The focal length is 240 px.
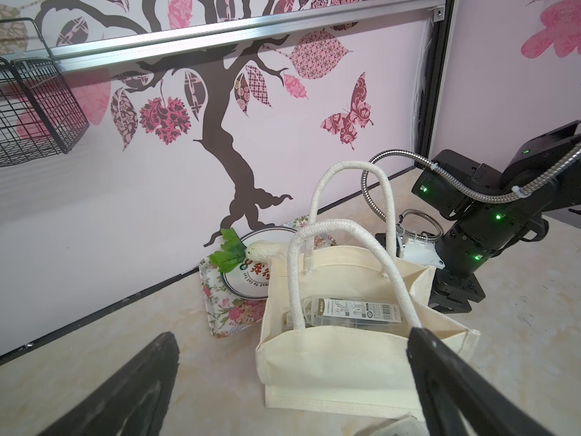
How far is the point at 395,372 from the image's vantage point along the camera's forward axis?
0.890 feet

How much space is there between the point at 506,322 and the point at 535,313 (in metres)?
0.053

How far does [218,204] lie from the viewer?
22.72 inches

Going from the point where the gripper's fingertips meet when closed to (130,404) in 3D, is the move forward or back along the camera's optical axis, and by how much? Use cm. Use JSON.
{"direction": "back", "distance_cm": 2.5}

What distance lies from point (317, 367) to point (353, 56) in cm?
63.7

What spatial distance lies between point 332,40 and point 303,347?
59.8 centimetres

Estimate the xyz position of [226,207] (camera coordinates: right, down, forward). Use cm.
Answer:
(-15.4, -2.5, 59.0)

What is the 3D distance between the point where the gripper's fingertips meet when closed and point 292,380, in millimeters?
242

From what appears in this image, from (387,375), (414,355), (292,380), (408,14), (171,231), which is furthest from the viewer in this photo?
(408,14)

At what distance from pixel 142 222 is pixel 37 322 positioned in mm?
266

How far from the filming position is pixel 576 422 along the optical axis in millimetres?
291

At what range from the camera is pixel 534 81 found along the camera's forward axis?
542 mm

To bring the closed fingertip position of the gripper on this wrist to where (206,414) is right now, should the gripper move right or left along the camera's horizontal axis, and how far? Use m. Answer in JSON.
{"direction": "left", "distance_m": 0.116}

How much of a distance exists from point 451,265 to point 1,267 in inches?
28.85

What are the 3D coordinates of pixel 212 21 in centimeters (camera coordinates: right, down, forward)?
(-13.8, -32.7, 42.1)

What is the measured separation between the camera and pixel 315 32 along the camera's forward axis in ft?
1.725

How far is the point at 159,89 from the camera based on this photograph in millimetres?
431

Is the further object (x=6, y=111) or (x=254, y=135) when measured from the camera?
(x=254, y=135)

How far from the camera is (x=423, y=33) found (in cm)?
67.8

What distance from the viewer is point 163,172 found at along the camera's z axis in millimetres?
491

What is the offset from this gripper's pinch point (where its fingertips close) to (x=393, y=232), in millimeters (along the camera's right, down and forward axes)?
(135, -30, 223)

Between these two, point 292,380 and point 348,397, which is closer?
point 292,380

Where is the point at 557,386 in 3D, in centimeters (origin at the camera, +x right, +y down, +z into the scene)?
(34.2, 20.1, 31.9)

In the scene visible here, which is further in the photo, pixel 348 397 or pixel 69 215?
pixel 69 215

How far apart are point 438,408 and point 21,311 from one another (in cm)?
68.3

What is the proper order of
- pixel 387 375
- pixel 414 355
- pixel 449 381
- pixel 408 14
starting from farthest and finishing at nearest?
pixel 408 14
pixel 387 375
pixel 414 355
pixel 449 381

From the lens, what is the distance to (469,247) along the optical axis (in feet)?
1.057
